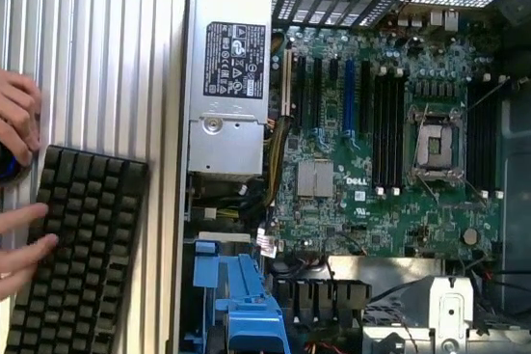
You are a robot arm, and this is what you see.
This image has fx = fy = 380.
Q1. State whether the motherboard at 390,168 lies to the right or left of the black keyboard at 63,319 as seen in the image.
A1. right

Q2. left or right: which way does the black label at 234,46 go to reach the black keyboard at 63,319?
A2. left

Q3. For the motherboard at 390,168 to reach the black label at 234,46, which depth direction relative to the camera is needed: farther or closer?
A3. closer

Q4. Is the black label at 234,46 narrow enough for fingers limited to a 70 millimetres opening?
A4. yes

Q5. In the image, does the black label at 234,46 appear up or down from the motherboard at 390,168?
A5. up

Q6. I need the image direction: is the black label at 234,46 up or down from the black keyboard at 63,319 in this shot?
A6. up

